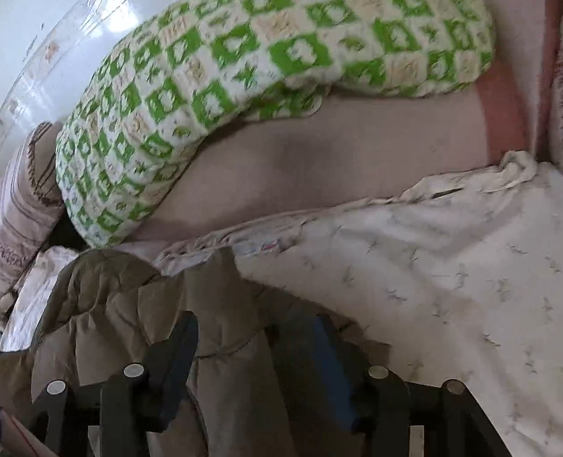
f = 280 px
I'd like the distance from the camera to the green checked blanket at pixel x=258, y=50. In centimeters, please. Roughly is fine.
The green checked blanket at pixel x=258, y=50 sits about 20 cm away.
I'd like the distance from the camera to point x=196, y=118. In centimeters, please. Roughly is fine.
Point x=196, y=118 sits about 25 cm away.
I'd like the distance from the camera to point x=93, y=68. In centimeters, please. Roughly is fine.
Point x=93, y=68 sits about 49 cm away.
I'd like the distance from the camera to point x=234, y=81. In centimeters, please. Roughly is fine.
Point x=234, y=81 sits about 22 cm away.
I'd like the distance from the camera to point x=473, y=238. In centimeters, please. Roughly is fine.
Point x=473, y=238 sits about 24 cm away.
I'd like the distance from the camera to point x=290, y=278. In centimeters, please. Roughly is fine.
Point x=290, y=278 sits about 31 cm away.
